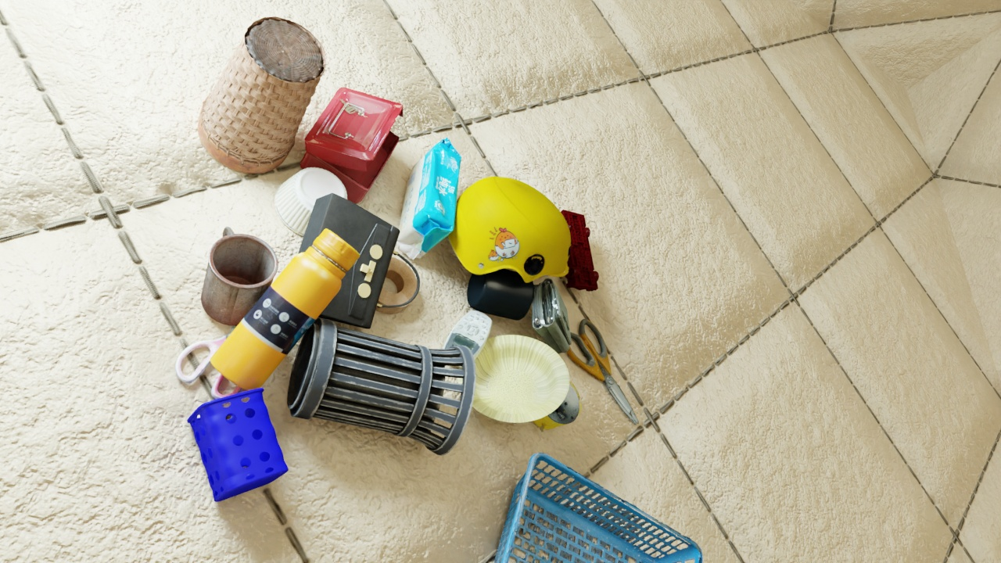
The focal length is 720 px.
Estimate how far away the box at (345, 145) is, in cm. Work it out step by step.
Edges: (402, 106), (347, 195)
Physical size across the line of sight: about 18.1 cm
Size in the image = sqrt((402 - 347)^2 + (195 - 106)^2) = 105 px
Distance from the camera = focal length * physical size / size in the image = 720 * 18.1 / 105 = 124.1 cm
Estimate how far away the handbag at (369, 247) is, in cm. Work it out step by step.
Edges: (357, 204), (323, 318)
Physical size across the line of sight: about 18.4 cm
Size in the image = sqrt((357 - 323)^2 + (318 - 204)^2) = 119 px
Distance from the camera = focal length * physical size / size in the image = 720 * 18.4 / 119 = 111.3 cm
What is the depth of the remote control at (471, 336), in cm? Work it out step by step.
Edges: (471, 309), (449, 348)
Physical size across the line of sight: about 7.7 cm
Size in the image = sqrt((471 - 449)^2 + (348 - 309)^2) = 45 px
Distance from the camera = focal length * physical size / size in the image = 720 * 7.7 / 45 = 123.2 cm
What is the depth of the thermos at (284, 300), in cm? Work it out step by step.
Edges: (340, 237), (220, 383)
Physical size across the line of sight: about 25.6 cm
Size in the image = sqrt((340 - 220)^2 + (383 - 237)^2) = 189 px
Distance from the camera = focal length * physical size / size in the image = 720 * 25.6 / 189 = 97.5 cm
